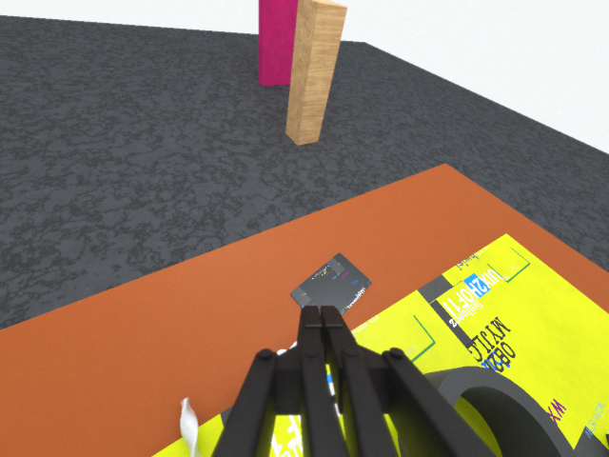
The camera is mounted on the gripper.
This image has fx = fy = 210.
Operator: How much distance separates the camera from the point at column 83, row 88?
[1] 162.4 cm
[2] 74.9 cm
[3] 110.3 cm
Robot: 1
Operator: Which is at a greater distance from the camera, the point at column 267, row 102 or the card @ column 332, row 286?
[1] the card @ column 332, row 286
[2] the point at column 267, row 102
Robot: 2
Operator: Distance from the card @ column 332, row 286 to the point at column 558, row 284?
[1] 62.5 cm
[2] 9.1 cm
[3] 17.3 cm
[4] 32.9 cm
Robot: 4
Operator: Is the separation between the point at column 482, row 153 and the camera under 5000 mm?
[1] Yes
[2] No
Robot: 1
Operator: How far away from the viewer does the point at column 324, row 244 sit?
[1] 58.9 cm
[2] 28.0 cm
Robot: 2
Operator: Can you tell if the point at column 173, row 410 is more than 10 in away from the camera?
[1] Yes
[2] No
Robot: 2
